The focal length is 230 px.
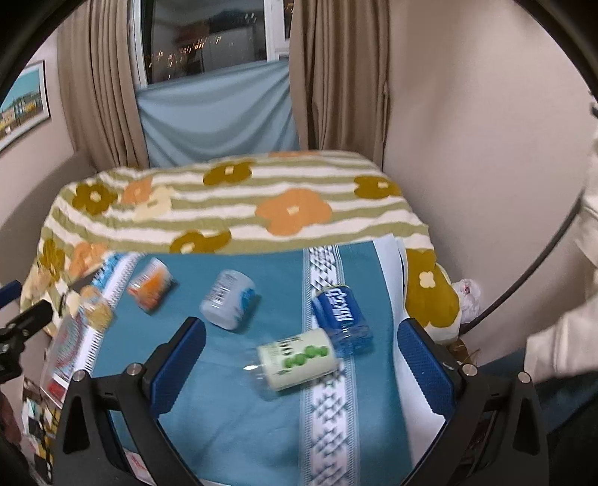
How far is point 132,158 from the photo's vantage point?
122.9cm

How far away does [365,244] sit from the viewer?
1.510 ft

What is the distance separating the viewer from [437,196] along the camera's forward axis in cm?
82.3

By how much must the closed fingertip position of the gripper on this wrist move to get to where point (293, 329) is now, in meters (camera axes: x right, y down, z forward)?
(-0.011, 0.076, 0.206)

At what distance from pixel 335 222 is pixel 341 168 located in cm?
44.5

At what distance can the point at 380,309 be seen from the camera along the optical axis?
34.9cm

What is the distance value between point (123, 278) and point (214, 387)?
341 mm

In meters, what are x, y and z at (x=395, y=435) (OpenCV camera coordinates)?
(0.124, 0.233, 0.209)

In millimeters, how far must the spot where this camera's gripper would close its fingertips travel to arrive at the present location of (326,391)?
201

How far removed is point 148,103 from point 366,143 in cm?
151.0

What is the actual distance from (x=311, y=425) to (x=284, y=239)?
23.23 inches

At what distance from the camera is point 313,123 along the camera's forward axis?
1.280 m

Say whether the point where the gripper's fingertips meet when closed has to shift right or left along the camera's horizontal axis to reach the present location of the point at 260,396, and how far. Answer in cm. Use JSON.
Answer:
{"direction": "left", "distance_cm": 5.3}

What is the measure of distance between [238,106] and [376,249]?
4.428ft

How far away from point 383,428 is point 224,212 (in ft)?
2.810

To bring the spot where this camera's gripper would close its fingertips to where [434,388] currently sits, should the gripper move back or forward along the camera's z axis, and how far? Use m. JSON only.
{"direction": "back", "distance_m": 0.060}

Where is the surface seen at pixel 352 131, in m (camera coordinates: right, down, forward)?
(0.334, -0.783, 1.286)

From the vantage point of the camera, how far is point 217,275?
412 millimetres

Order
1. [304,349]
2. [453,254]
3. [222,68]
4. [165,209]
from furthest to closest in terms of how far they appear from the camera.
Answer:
[222,68] > [165,209] > [453,254] > [304,349]

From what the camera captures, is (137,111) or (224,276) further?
(137,111)

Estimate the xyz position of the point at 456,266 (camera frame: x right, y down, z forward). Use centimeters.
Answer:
(60.3, 4.5, 73.8)

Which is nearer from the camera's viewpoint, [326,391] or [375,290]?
[326,391]

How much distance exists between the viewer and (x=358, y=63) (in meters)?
0.957

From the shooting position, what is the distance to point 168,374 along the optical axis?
2.72 inches

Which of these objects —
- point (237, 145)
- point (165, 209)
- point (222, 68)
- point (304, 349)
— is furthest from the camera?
point (237, 145)

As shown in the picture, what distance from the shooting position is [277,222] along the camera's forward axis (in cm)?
81.1

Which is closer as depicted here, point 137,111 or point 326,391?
point 326,391
